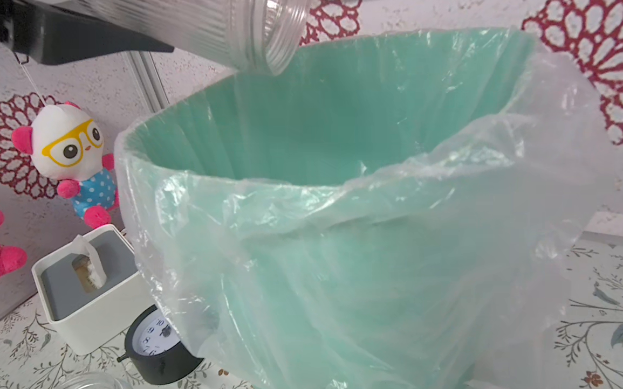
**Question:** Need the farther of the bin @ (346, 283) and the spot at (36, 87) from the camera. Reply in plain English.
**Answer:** That's the spot at (36, 87).

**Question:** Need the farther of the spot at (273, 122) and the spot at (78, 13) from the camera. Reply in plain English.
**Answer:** That's the spot at (273, 122).

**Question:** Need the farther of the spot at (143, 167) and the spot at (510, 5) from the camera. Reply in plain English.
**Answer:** That's the spot at (510, 5).

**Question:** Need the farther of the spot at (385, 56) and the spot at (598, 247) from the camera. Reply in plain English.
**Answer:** That's the spot at (598, 247).

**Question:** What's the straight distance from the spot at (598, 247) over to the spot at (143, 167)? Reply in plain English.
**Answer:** 49.2 cm or so.

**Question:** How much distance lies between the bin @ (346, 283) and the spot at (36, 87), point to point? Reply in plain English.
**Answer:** It's about 71.1 cm.

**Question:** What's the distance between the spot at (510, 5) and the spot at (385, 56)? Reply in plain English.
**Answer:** About 22.4 cm.

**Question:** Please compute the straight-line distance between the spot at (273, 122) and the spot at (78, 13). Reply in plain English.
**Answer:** Somewhere around 16.7 cm.

